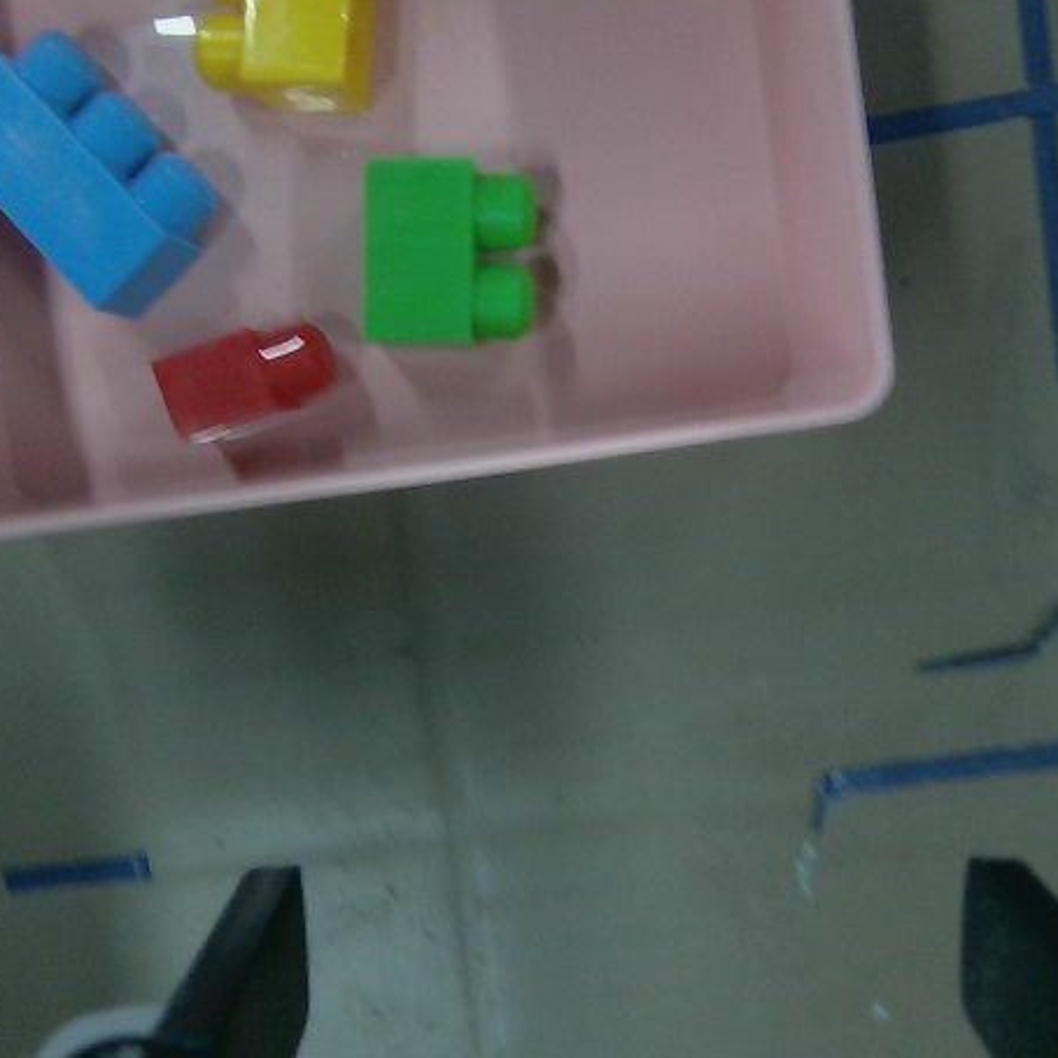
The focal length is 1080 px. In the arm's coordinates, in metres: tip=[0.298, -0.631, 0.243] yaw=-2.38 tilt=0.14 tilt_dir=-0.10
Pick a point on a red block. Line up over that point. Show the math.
Red block: pixel (245, 376)
Where the gripper would land: (644, 660)
Error right in the picture ≈ -0.138 m
Error up in the picture ≈ 0.107 m
Picture right, in the arm's axes = (cos(yaw), sin(yaw)) = (cos(-2.38), sin(-2.38)) = (-0.724, -0.690)
Picture up, in the arm's axes = (-sin(yaw), cos(yaw)) = (0.690, -0.724)
Move = error right × picture right + error up × picture up = -0.138 × (-0.724, -0.690) + 0.107 × (0.690, -0.724) = (0.174, 0.018) m
New position = tip + move = (0.298, -0.631) + (0.174, 0.018) = (0.472, -0.613) m
Length of the move = √(0.174² + 0.018²) = 0.175 m
Already lined up (within 0.02 m)? 0.175 ≥ 0.02, so no
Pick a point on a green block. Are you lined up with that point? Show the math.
Green block: pixel (436, 213)
Where the gripper would land: (644, 660)
Error right in the picture ≈ -0.067 m
Error up in the picture ≈ 0.160 m
Picture right, in the arm's axes = (cos(yaw), sin(yaw)) = (cos(-2.38), sin(-2.38)) = (-0.724, -0.690)
Picture up, in the arm's axes = (-sin(yaw), cos(yaw)) = (0.690, -0.724)
Move = error right × picture right + error up × picture up = -0.067 × (-0.724, -0.690) + 0.160 × (0.690, -0.724) = (0.159, -0.070) m
New position = tip + move = (0.298, -0.631) + (0.159, -0.070) = (0.457, -0.701) m
Length of the move = √(0.159² + (-0.070)²) = 0.174 m
Lined up (within 0.02 m)? 0.174 ≥ 0.02, so no
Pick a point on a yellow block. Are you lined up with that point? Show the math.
Yellow block: pixel (297, 50)
Where the gripper would land: (644, 660)
Error right in the picture ≈ -0.115 m
Error up in the picture ≈ 0.217 m
Picture right, in the arm's axes = (cos(yaw), sin(yaw)) = (cos(-2.38), sin(-2.38)) = (-0.724, -0.690)
Picture up, in the arm's axes = (-sin(yaw), cos(yaw)) = (0.690, -0.724)
Move = error right × picture right + error up × picture up = -0.115 × (-0.724, -0.690) + 0.217 × (0.690, -0.724) = (0.233, -0.078) m
New position = tip + move = (0.298, -0.631) + (0.233, -0.078) = (0.531, -0.709) m
Length of the move = √(0.233² + (-0.078)²) = 0.246 m
Lined up (within 0.02 m)? 0.246 ≥ 0.02, so no
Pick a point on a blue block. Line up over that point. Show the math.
Blue block: pixel (68, 159)
Where the gripper would land: (644, 660)
Error right in the picture ≈ -0.196 m
Error up in the picture ≈ 0.183 m
Picture right, in the arm's axes = (cos(yaw), sin(yaw)) = (cos(-2.38), sin(-2.38)) = (-0.724, -0.690)
Picture up, in the arm's axes = (-sin(yaw), cos(yaw)) = (0.690, -0.724)
Move = error right × picture right + error up × picture up = -0.196 × (-0.724, -0.690) + 0.183 × (0.690, -0.724) = (0.268, 0.003) m
New position = tip + move = (0.298, -0.631) + (0.268, 0.003) = (0.566, -0.628) m
Length of the move = √(0.268² + 0.003²) = 0.268 m
Already lined up (within 0.02 m)? 0.268 ≥ 0.02, so no
